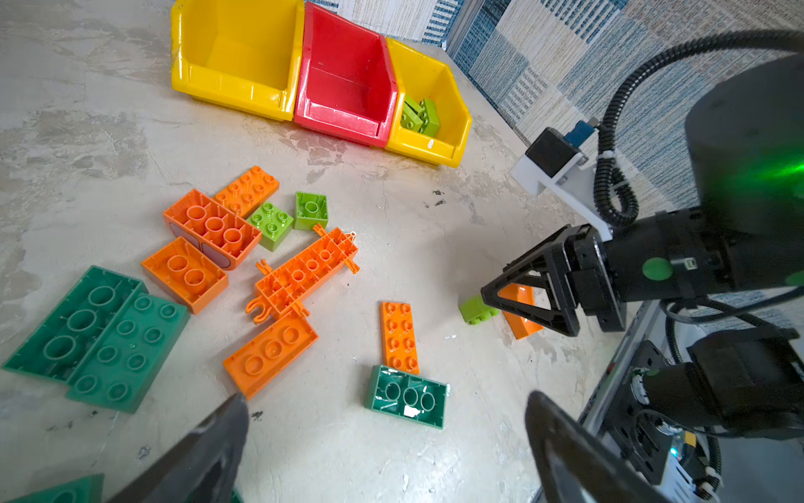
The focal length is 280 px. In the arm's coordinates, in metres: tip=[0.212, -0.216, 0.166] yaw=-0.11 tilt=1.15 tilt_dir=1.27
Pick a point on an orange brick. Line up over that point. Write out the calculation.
Orange brick: pixel (277, 346)
Where the gripper would land: (302, 440)
Error right in the image ≈ -0.030 m
Error up in the image ≈ 0.057 m
Image right, in the arm's axes = (cos(yaw), sin(yaw)) = (cos(-0.11), sin(-0.11)) = (0.994, -0.110)
Image up, in the arm's axes = (-sin(yaw), cos(yaw)) = (0.110, 0.994)
Move = error right · image right + error up · image up = -0.030 · (0.994, -0.110) + 0.057 · (0.110, 0.994) = (-0.024, 0.060) m
New position = tip + move = (0.212, -0.216) + (-0.024, 0.060) = (0.188, -0.156) m
Distance to move = √((-0.024)² + 0.060²) = 0.065 m
Lined up before the move (within 0.02 m)? 0.065 ≥ 0.02, so no
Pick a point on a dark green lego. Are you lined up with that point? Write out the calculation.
Dark green lego: pixel (408, 397)
Where the gripper would land: (302, 440)
Error right in the image ≈ 0.080 m
Error up in the image ≈ 0.028 m
Image right, in the arm's axes = (cos(yaw), sin(yaw)) = (cos(-0.11), sin(-0.11)) = (0.994, -0.110)
Image up, in the arm's axes = (-sin(yaw), cos(yaw)) = (0.110, 0.994)
Move = error right · image right + error up · image up = 0.080 · (0.994, -0.110) + 0.028 · (0.110, 0.994) = (0.083, 0.019) m
New position = tip + move = (0.212, -0.216) + (0.083, 0.019) = (0.295, -0.197) m
Distance to move = √(0.083² + 0.019²) = 0.085 m
Lined up (within 0.02 m)? 0.085 ≥ 0.02, so no
